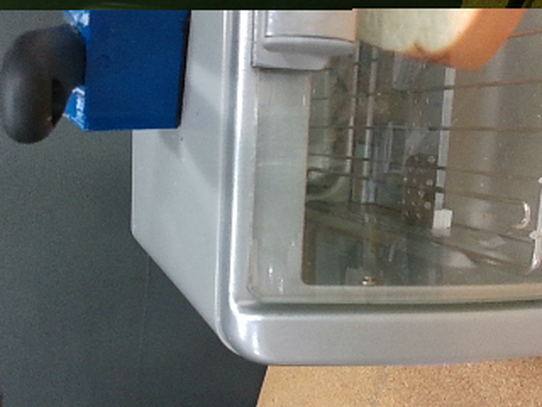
### what depth is the spot at (44, 183) at
517 mm

### what depth is the toast at (424, 31) at
216 mm

### what depth is the spot at (381, 336) at
173 mm

### what depth is the spot at (449, 389) at
422 mm

### what depth is the spot at (129, 117) at
197 mm

### what depth is the spot at (176, 170) at
225 mm

### How far apart, point to point, are the spot at (176, 170) and the spot at (44, 183)?
348 mm

### Depth-wise, how much farther is the spot at (127, 212) than the spot at (300, 56)?
402 mm

